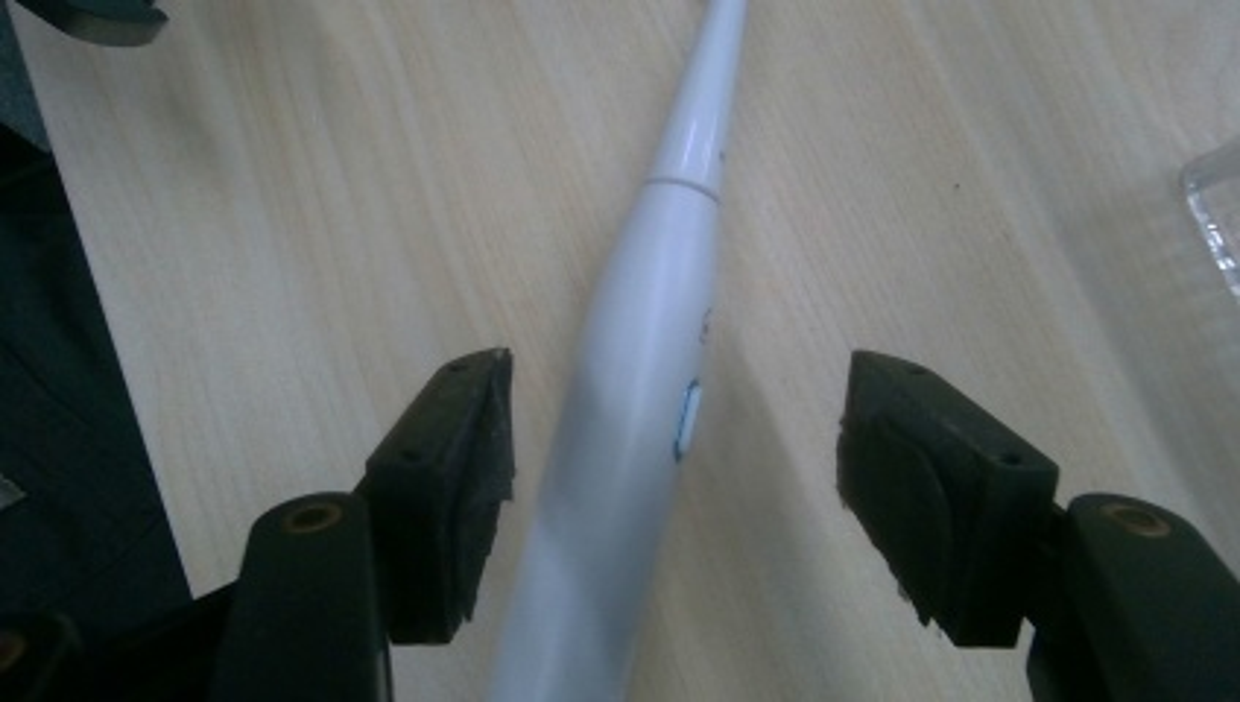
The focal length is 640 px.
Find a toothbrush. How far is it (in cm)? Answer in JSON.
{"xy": [636, 390], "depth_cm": 11.3}
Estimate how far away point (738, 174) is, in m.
0.141
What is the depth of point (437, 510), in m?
0.066
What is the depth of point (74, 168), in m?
0.145
